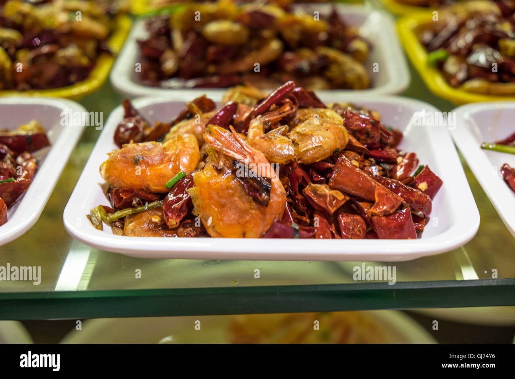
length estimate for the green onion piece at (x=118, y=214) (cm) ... 4.0
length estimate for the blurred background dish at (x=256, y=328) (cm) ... 22.1
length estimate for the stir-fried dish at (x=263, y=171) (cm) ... 18.3
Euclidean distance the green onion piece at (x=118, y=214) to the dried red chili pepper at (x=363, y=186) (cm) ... 13.2
